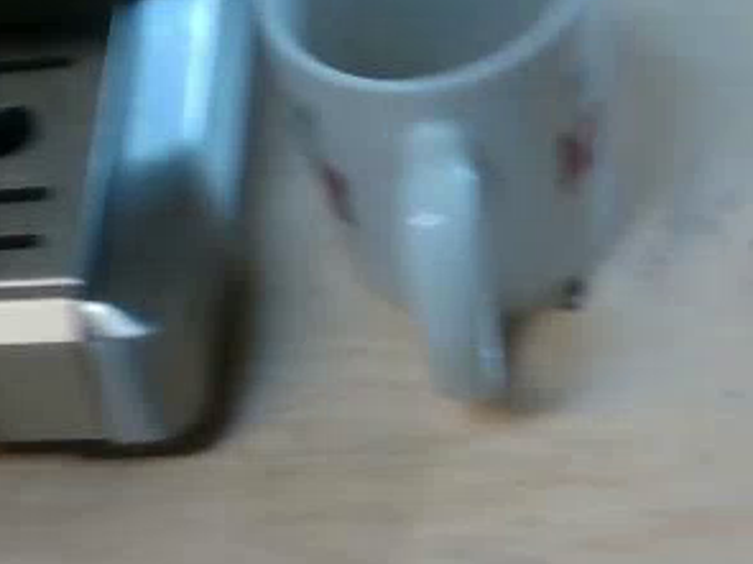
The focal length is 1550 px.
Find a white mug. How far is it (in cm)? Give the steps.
Pixel: (432, 52)
Edge pixels: (300, 142), (610, 113)
Apparent span = √((610 - 300)² + (142 - 113)²) = 311 px
Real span ≈ 8.0 cm
Distance = focal length × real span / apparent span = 1550 × 8.0 / 311 = 39.9 cm
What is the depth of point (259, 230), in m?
0.469
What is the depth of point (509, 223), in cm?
39.9
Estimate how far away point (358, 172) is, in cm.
39.1
